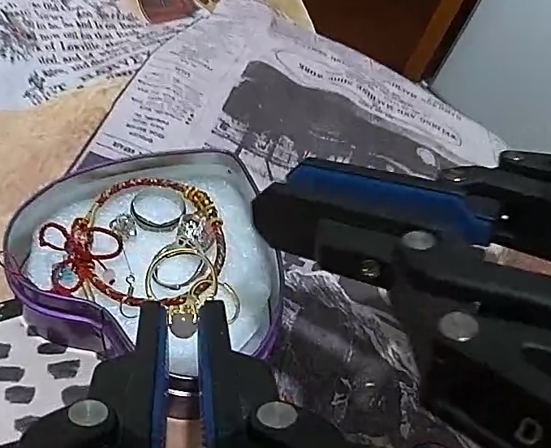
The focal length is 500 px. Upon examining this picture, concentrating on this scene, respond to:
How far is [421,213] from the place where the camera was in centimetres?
12.5

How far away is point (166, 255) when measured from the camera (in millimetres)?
180

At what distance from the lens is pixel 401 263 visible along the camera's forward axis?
10.2cm

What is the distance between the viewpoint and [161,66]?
272 millimetres

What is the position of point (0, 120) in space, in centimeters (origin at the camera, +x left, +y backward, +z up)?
(13.3, -21.4, 5.0)

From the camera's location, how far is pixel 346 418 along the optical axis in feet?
0.590

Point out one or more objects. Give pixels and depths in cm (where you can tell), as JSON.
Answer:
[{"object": "thin gold hoop", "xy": [176, 274]}, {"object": "pale stone", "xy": [182, 318]}, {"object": "silver ring", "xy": [152, 210]}, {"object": "red knotted tassel", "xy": [88, 241], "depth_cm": 17.2}]

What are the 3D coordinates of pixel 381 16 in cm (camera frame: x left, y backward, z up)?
(-43.1, -177.1, 77.8)

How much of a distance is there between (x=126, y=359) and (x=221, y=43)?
0.850 feet

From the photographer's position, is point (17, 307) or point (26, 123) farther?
point (26, 123)

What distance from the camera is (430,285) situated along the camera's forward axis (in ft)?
0.311

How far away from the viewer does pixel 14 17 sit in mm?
256

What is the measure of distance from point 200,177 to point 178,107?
2.73 inches

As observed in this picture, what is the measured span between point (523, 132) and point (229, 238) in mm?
1168

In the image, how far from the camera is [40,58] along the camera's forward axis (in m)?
0.256

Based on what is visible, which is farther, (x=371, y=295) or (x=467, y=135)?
(x=467, y=135)

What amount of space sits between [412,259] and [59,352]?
132 mm

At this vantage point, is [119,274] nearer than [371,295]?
Yes
